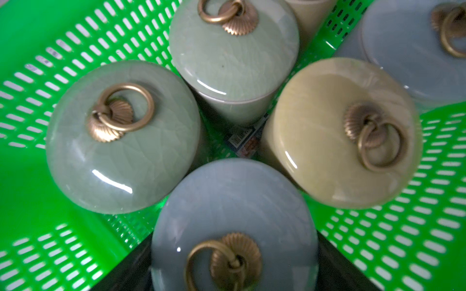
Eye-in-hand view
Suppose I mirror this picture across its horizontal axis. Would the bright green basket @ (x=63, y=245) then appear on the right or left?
left
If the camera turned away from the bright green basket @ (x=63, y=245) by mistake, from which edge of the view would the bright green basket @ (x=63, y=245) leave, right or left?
left
